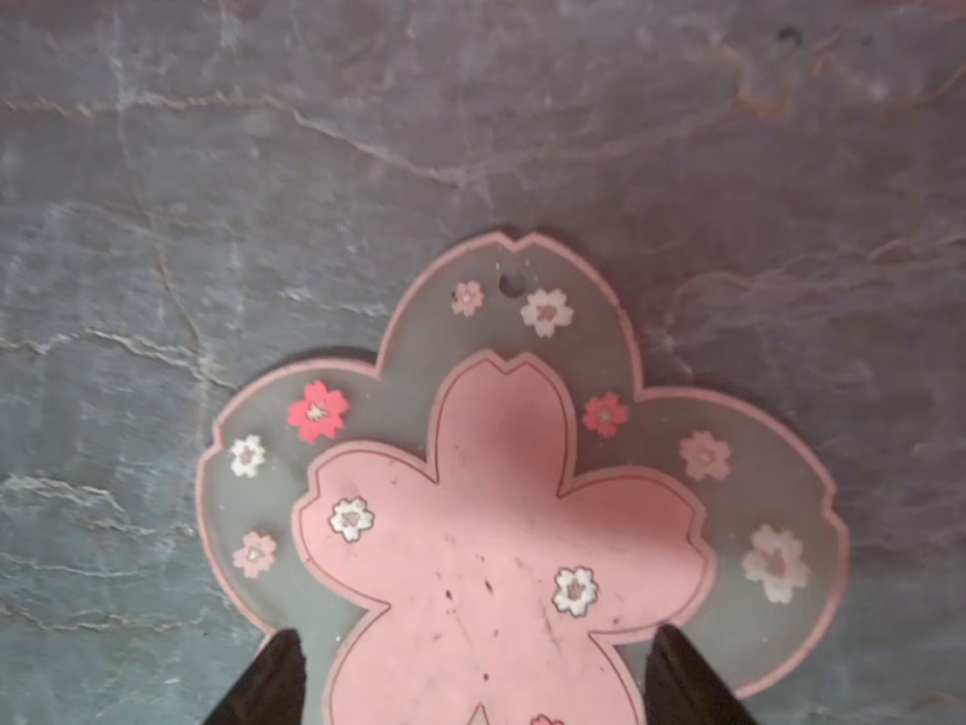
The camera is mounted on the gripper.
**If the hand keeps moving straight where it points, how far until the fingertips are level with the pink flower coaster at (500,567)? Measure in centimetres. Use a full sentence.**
The approach-axis offset between the TCP and the pink flower coaster at (500,567) is 4.0 centimeters.

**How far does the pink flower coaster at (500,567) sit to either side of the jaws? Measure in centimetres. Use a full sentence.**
The lateral move that lines the hand up with the pink flower coaster at (500,567) is 0.7 centimeters right.

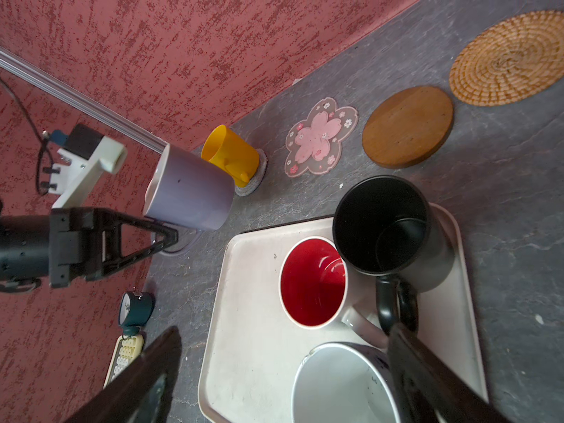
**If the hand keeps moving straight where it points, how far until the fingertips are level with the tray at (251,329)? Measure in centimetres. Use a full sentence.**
The approach-axis offset between the TCP and the tray at (251,329) is 19.3 centimeters.

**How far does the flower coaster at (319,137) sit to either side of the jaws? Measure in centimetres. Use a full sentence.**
The lateral move that lines the hand up with the flower coaster at (319,137) is 6.5 centimeters right.

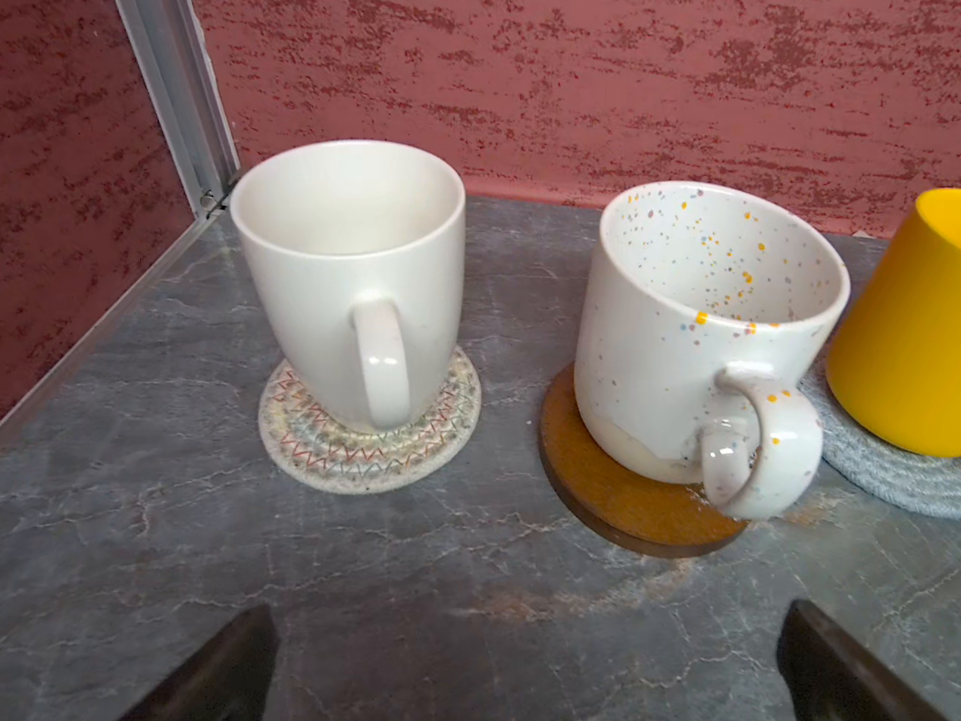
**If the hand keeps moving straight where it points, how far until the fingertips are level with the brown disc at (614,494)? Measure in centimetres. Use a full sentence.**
The approach-axis offset between the TCP and the brown disc is 10.6 centimeters.

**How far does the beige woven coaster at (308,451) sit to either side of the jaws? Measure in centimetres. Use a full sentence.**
The lateral move that lines the hand up with the beige woven coaster is 9.7 centimeters left.

